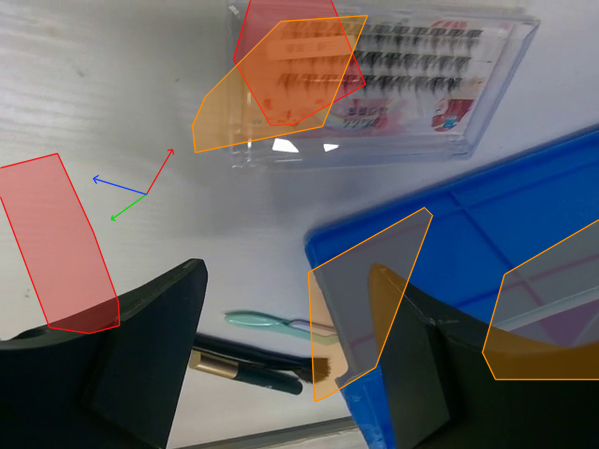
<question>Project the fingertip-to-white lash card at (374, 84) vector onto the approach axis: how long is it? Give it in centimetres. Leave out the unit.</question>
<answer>5.8</answer>
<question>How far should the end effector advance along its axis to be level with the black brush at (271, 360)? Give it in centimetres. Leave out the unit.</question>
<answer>2.3</answer>
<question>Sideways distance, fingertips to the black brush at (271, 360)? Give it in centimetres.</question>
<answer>1.6 to the left</answer>
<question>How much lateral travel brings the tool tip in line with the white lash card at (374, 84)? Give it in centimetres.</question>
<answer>3.6 to the right</answer>
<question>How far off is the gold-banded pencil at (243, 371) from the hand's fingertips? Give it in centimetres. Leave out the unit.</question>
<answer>17.4</answer>
